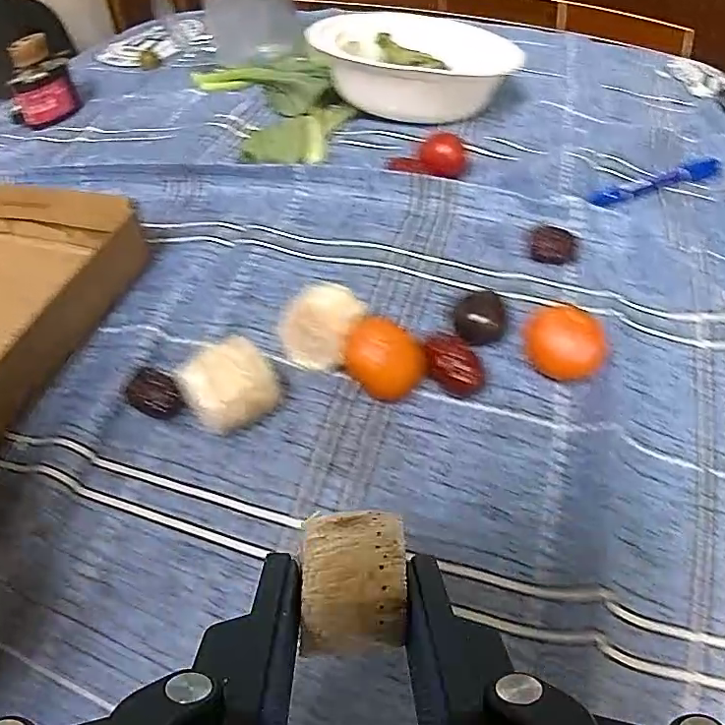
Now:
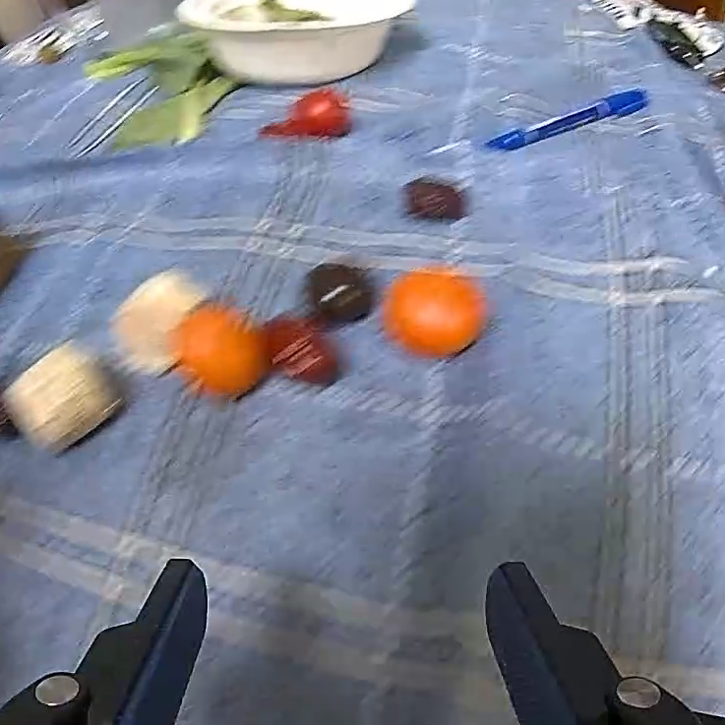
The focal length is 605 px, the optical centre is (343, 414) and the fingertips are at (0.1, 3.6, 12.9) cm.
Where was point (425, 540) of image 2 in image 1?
[560, 532]
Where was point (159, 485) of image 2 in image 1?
[325, 472]
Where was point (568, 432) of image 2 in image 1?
[667, 450]
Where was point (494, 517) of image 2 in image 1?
[613, 515]
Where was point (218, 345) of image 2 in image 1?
[385, 355]
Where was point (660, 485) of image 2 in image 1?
out of view
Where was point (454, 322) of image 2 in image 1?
[586, 352]
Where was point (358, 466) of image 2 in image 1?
[502, 467]
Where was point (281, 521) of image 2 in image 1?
[437, 510]
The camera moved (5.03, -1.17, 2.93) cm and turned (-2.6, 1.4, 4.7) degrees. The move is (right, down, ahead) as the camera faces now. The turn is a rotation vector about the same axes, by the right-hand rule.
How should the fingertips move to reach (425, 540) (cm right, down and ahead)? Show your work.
Match in image 1: (560, 532)
Lens distortion: too large to triangulate
Depth ≈ 17.5 cm
Right of the camera = (x - centre x) × depth / focal length = (425 - 343) × 17.5 / 605 = 2.4 cm
Down from the camera = (y - centre y) × depth / focal length = (540 - 414) × 17.5 / 605 = 3.6 cm
From the fingertips = (right, down, depth) - fingertips = (2.4, 3.6, 17.5) - (0.1, 3.6, 12.9) = (2.3, 0.0, 4.6) cm
Between the fingers? no
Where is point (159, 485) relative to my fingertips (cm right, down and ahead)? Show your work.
Match in image 1: (325, 472)
Lens distortion: small
Without the rotation = (325, 472) rotated by (2.6, -1.4, -4.7) degrees = (314, 446)
Disparity in x = 314 - 159 = 155 px
Pixels from centre = 314 - 343 = -29 px
Depth = (focal length × move right - pixels from centre × move ahead) / disparity = (605 × 5.03 - (-29) × 2.93) / 155 = (3043.15 - (-84.97)) / 155 = 3128.12 / 155 = 20.2 cm
Right of the camera ≈ -6.3 cm
Down from the camera ≈ 2.5 cm
From the fingertips = (right, down, depth) - fingertips = (-6.3, 2.5, 20.2) - (0.1, 3.6, 12.9) = (-6.4, -1.1, 7.3) cm
Between the fingers? no
